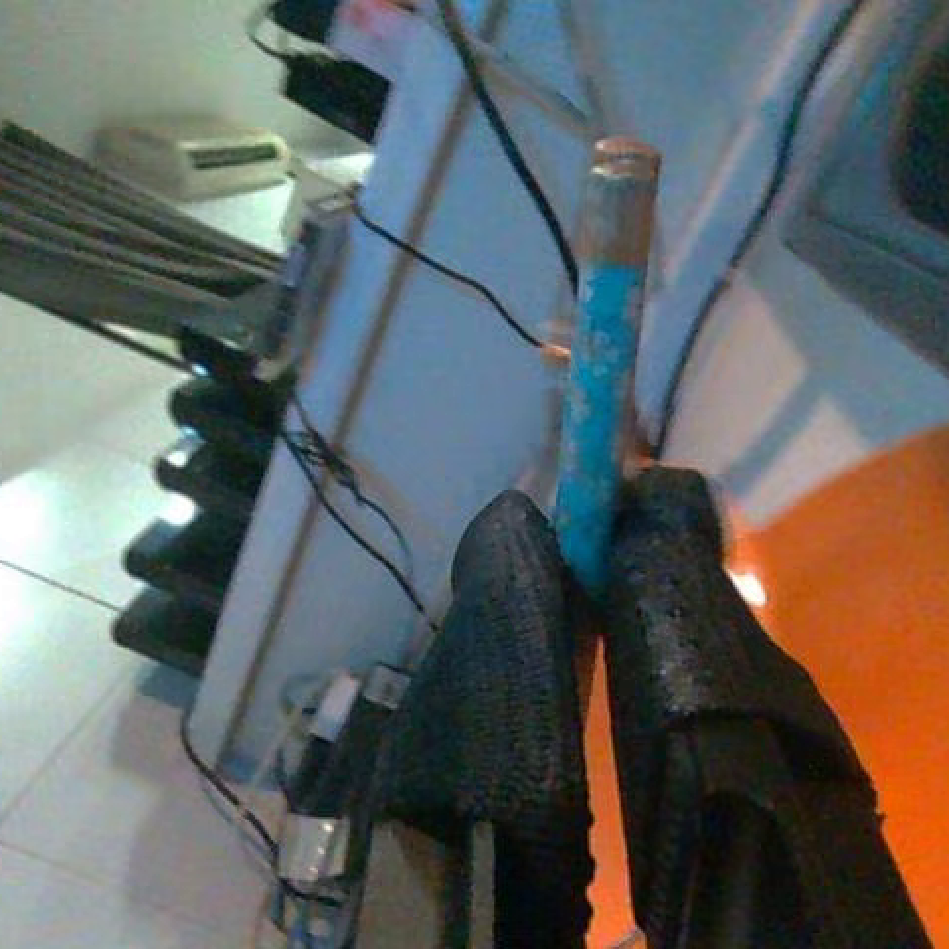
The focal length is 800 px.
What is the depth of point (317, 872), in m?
0.552
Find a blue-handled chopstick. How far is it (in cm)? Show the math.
Location: (590, 394)
Opposite edges: (579, 582), (627, 142)
Span in pixels = √((627 − 579)² + (582 − 142)²) = 443 px
Real span ≈ 4.8 cm
Distance from the camera = focal length × real span / span in pixels = 800 × 4.8 / 443 = 8.7 cm
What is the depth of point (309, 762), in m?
0.604
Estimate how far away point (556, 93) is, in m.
0.448
